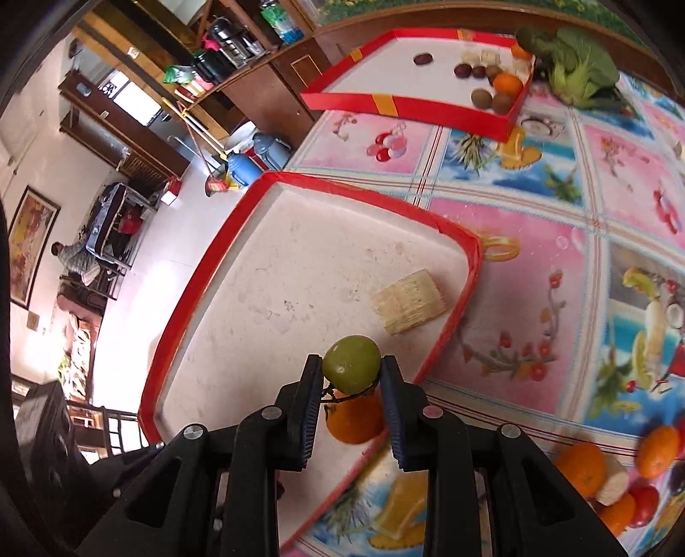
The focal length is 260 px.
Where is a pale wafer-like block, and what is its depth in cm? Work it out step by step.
Location: (408, 306)
Endpoints: (380, 318), (437, 288)
Apparent size = sqrt((437 - 380)^2 + (318 - 288)^2) = 64 px
Physical size ≈ 3.6 cm
Distance = focal length * physical size / apparent size = 260 * 3.6 / 64 = 14.6 cm
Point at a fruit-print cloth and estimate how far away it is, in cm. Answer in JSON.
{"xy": [535, 274], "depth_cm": 13.9}
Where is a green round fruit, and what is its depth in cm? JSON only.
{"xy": [352, 364], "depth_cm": 11.5}
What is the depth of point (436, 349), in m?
0.13
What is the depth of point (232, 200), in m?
1.74
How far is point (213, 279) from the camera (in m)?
0.23
